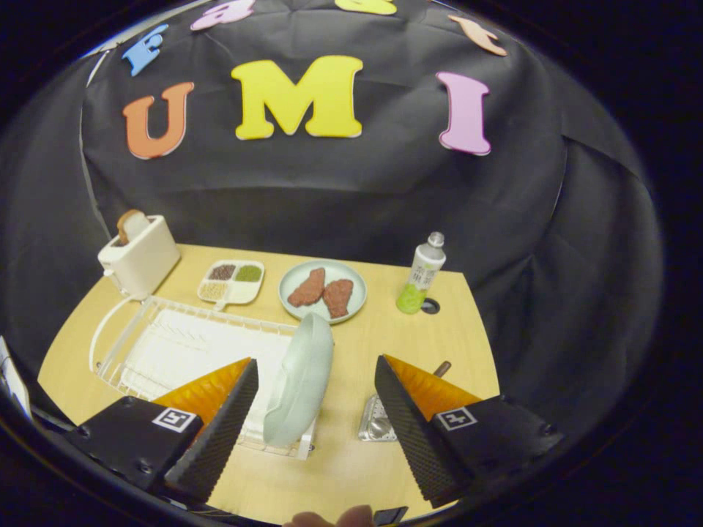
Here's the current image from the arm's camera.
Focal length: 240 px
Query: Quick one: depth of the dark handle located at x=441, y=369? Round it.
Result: 26cm
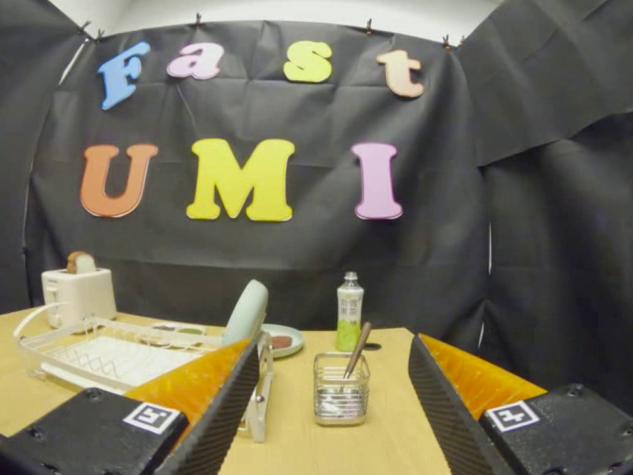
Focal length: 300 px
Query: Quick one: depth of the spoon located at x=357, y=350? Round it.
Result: 39cm
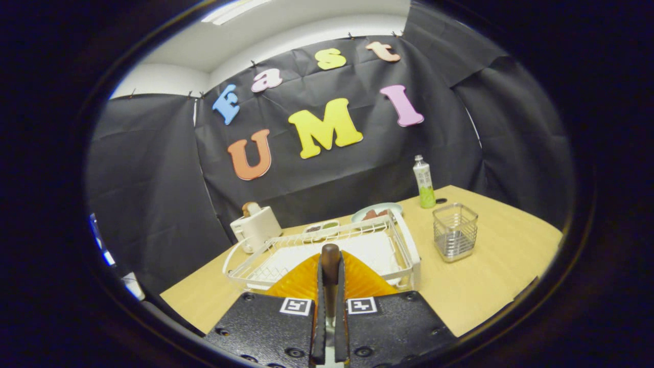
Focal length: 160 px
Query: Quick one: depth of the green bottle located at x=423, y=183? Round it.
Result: 52cm
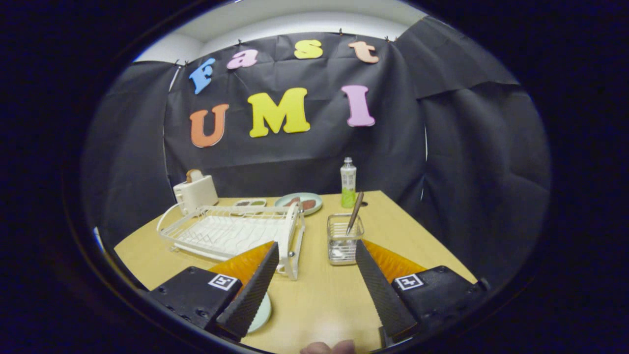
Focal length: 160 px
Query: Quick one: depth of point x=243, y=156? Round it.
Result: 85cm
